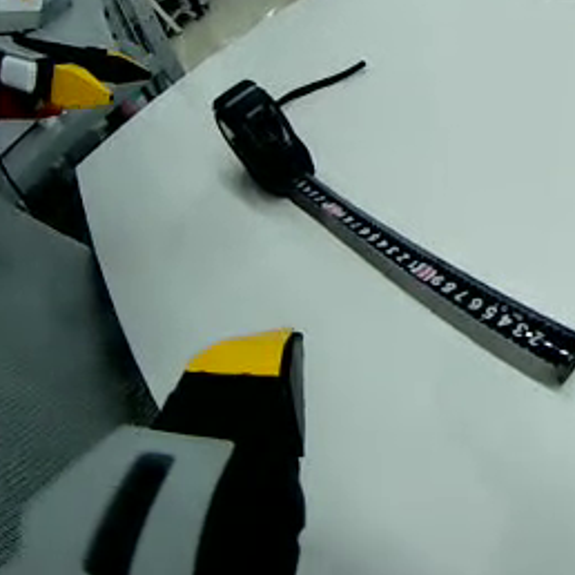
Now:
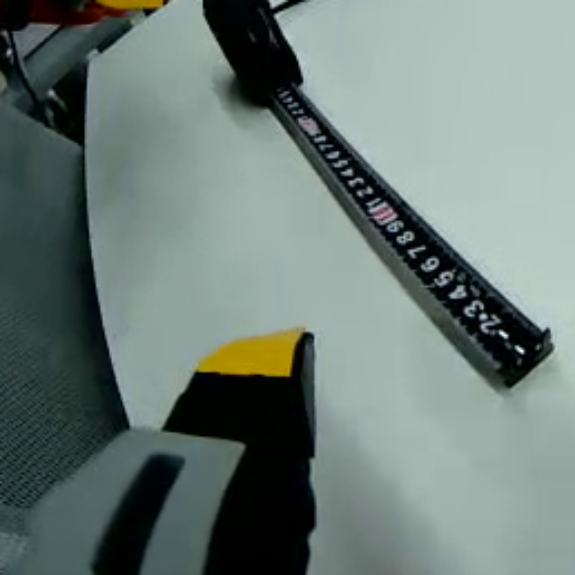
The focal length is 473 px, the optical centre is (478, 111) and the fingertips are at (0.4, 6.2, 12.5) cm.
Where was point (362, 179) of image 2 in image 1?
[397, 247]
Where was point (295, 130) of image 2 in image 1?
[322, 214]
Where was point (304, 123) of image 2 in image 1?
[328, 208]
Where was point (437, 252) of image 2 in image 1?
[479, 294]
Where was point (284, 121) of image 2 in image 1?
[308, 208]
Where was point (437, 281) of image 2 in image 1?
[485, 315]
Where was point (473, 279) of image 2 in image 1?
[514, 308]
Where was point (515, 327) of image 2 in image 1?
[556, 336]
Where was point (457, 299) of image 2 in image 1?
[505, 325]
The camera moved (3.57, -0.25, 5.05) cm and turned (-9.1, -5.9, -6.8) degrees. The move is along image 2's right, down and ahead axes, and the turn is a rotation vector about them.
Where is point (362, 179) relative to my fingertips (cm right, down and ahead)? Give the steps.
Match in image 1: (397, 247)
Lens distortion: small
With the camera's turn undone = (397, 247) rotated by (9.1, 5.9, 6.8) degrees = (438, 160)
Shift in x = 438 - 362 = 76 px
Pixels from centre = 438 - 478 = -40 px
Depth = (focal length * move right - pixels from centre * move ahead) / shift = (473 * 3.57 - (-40) * 5.05) / 76 = (1688.61 - (-202)) / 76 = 1890.61 / 76 = 24.9 cm
Right of the camera ≈ -6.3 cm
Down from the camera ≈ 3.7 cm
From the fingertips = (right, down, depth) - fingertips = (-6.3, 3.7, 24.9) - (0.4, 6.2, 12.5) = (-6.7, -2.5, 12.4) cm
Would the fingertips close on that exact spot? no
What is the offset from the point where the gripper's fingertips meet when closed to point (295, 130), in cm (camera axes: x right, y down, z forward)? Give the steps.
Match in image 1: (322, 214)
Lens distortion: small
With the camera's turn undone = (322, 214) rotated by (9.1, 5.9, 6.8) degrees = (371, 120)
Shift in x = 371 - 295 = 76 px
Pixels from centre = 371 - 478 = -107 px
Depth = (focal length * move right - pixels from centre * move ahead) / shift = (473 * 3.57 - (-107) * 5.05) / 76 = (1688.61 - (-540.35)) / 76 = 2228.96 / 76 = 29.3 cm
Right of the camera ≈ -12.0 cm
Down from the camera ≈ 1.2 cm
From the fingertips = (right, down, depth) - fingertips = (-12.0, 1.2, 29.3) - (0.4, 6.2, 12.5) = (-12.4, -5.0, 16.8) cm
Would the fingertips close on that exact spot? no
